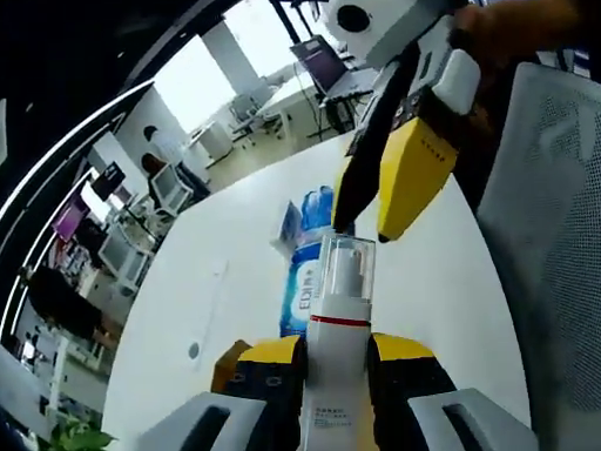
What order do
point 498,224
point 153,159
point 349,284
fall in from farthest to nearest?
point 153,159 → point 498,224 → point 349,284

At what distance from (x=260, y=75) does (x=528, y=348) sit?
5383 millimetres

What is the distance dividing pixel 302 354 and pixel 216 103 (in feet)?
18.759

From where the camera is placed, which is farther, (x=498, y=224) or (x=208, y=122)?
(x=208, y=122)

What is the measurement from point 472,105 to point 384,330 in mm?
305

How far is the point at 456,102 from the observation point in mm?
82

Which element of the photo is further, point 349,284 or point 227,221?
point 227,221

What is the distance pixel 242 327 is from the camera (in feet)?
1.497

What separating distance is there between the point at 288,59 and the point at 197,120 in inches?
96.26

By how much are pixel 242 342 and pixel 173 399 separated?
14.10 inches

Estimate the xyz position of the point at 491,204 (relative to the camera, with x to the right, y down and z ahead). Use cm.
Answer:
(28.9, -3.3, 29.8)

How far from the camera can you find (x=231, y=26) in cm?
365.3

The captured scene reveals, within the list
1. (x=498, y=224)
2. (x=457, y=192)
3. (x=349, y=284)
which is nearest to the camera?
(x=349, y=284)

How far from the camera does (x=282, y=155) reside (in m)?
3.216

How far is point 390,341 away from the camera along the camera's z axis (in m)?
0.094

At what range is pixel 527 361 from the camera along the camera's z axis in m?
0.178

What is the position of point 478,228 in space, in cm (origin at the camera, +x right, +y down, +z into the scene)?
(28.0, 0.4, 32.1)

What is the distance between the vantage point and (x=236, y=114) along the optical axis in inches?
178.36

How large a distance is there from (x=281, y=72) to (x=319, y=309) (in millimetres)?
5068

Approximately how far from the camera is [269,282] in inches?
19.78

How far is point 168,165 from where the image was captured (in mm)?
2694

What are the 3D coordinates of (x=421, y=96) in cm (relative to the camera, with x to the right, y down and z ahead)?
(4.9, -5.5, 8.6)

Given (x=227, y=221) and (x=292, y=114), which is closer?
(x=227, y=221)
